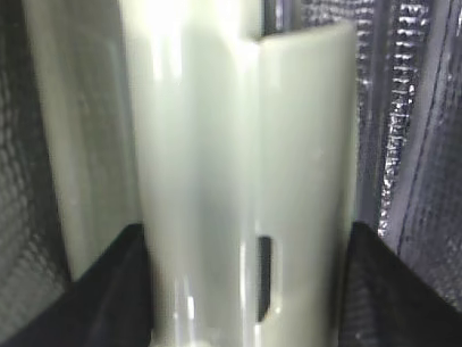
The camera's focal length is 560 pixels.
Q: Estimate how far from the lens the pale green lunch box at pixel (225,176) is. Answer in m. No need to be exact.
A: 0.09 m.
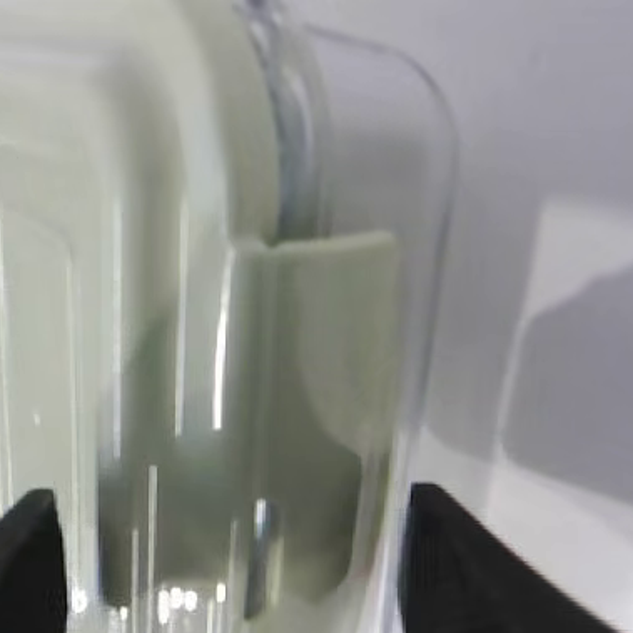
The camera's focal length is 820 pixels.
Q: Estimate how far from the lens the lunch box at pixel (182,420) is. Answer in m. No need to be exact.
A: 0.10 m.
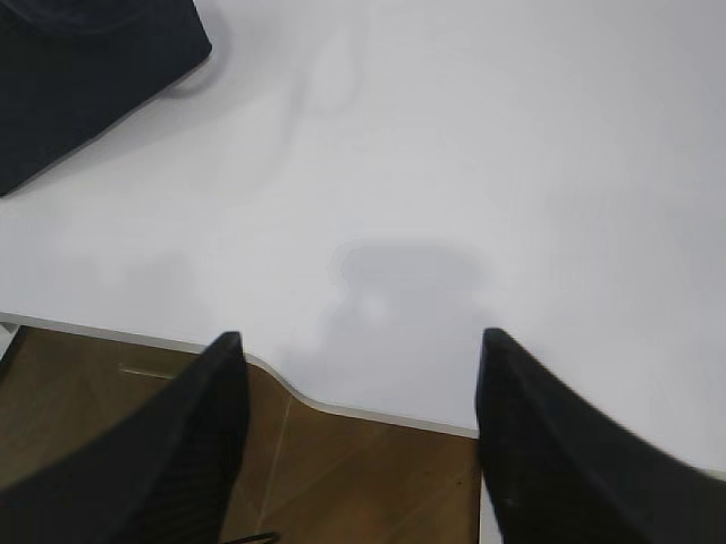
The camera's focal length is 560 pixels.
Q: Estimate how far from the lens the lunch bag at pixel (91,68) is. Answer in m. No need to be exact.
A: 0.41 m.
